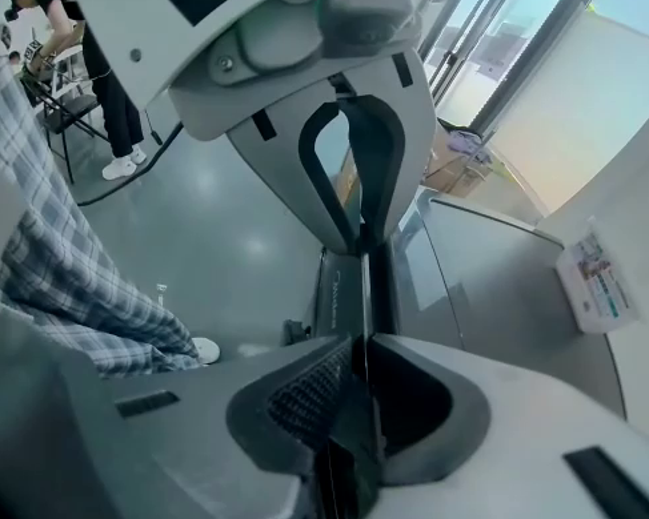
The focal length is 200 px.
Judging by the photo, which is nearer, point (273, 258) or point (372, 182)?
point (372, 182)

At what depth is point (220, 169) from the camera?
1256 millimetres

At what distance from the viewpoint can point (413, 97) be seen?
7.4cm

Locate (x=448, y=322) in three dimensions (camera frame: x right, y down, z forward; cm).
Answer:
(7.9, 4.4, 11.4)

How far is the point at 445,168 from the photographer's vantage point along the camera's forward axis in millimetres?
864

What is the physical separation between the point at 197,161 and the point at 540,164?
2.178 metres

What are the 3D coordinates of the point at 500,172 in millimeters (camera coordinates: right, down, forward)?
(1129, -563, 921)

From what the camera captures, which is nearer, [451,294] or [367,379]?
[367,379]

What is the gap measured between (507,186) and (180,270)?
1896mm

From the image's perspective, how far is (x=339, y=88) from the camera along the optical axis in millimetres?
79

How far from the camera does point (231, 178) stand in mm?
1241

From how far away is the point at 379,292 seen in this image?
5.18 inches

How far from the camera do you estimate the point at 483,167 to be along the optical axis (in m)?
0.809

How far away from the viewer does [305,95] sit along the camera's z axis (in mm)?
73

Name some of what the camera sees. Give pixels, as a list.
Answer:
- person (68, 40)

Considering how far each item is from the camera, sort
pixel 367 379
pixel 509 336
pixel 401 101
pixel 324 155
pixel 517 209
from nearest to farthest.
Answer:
pixel 401 101
pixel 367 379
pixel 509 336
pixel 517 209
pixel 324 155

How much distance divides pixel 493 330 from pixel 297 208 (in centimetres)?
17.0

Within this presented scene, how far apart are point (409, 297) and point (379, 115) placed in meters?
0.109
